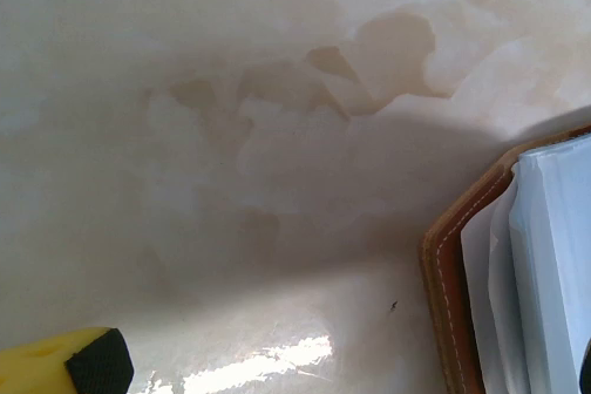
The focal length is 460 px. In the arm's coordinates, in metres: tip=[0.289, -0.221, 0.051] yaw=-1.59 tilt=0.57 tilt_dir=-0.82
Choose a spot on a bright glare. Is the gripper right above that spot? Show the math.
Bright glare: at (264, 358)
Spot straight below the gripper: (295, 300)
Offset right in the image ≈ -0.010 m
Offset up in the image ≈ -0.016 m
Image right, in the arm's axes = (cos(yaw), sin(yaw)) = (cos(-1.59), sin(-1.59)) = (-0.019, -1.000)
Image up, in the arm's axes = (-sin(yaw), cos(yaw)) = (1.000, -0.019)
Move = offset right × image right + offset up × image up = -0.010 × (-0.019, -1.000) + (-0.016) × (1.000, -0.019) = (-0.016, 0.010) m
Goal = tip + move = (0.289, -0.221) + (-0.016, 0.010) = (0.273, -0.211) m
Length of the move = √((-0.016)² + 0.010²) = 0.019 m
Lined up (within 0.02 m)? 0.019 < 0.02, so yes
